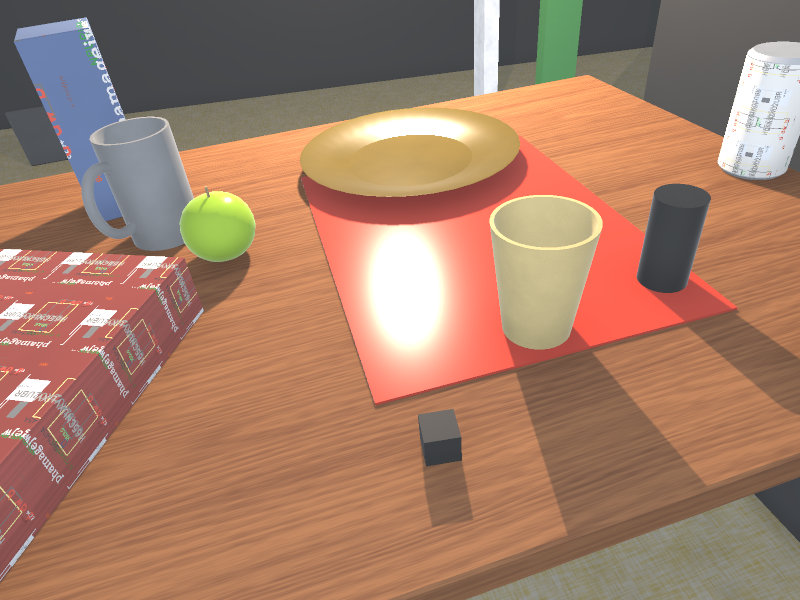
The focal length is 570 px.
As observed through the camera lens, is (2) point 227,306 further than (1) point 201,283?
No

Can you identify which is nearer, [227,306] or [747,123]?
[227,306]

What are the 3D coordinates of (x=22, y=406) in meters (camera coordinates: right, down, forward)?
(-0.224, 0.063, 0.336)

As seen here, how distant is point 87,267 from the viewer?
0.456m

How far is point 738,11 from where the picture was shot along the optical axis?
0.765 metres

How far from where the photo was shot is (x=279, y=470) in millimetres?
352

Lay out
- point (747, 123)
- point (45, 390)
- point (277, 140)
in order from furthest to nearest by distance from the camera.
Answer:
point (277, 140) > point (747, 123) > point (45, 390)

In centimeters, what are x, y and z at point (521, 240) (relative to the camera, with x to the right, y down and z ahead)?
(9.0, -4.4, 42.1)

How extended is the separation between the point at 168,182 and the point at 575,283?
397 mm

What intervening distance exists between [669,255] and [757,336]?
84 mm

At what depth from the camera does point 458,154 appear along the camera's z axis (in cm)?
69.2

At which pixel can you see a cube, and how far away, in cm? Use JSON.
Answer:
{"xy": [440, 437], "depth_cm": 33.4}

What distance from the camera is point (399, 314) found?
0.461m

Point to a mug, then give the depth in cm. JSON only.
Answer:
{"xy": [140, 182], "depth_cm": 53.5}

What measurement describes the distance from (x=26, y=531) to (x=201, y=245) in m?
0.267

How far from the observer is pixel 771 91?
1.771 ft

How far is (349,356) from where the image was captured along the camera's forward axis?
43.0 cm

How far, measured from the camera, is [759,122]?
0.559 meters

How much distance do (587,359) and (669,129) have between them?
45.2 centimetres
